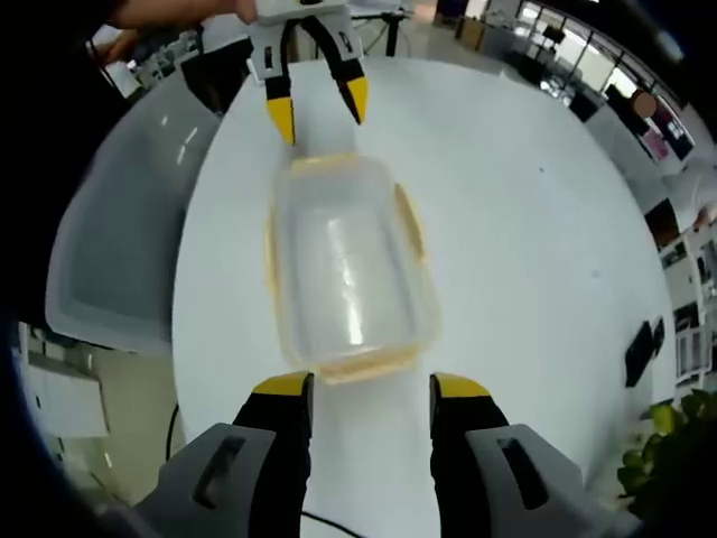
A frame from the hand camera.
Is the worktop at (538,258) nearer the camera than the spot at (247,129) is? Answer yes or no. Yes
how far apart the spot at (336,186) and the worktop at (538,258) 27 cm
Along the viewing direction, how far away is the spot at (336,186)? 27 cm
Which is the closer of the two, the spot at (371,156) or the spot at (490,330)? The spot at (490,330)
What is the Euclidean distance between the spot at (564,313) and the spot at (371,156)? 33 cm
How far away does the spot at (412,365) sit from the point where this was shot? 20 cm
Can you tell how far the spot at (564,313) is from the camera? 22 cm
